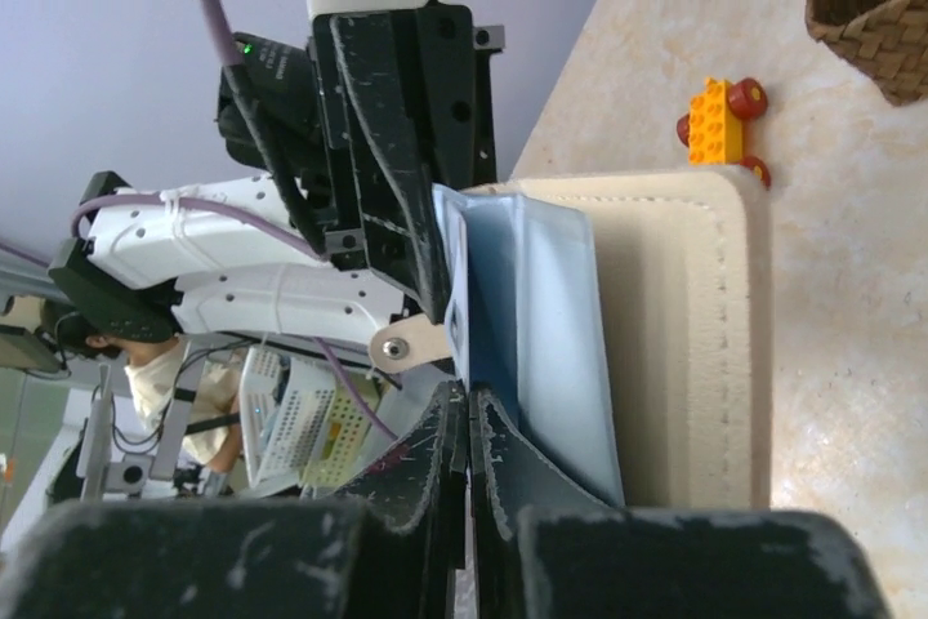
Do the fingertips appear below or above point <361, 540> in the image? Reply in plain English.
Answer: In the image, the fingertips are above point <361, 540>.
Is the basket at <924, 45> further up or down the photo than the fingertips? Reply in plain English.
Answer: The basket at <924, 45> is further up in the photo.
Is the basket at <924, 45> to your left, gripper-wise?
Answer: No.
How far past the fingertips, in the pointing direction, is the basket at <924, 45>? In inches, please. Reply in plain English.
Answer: 7.3 inches forward.
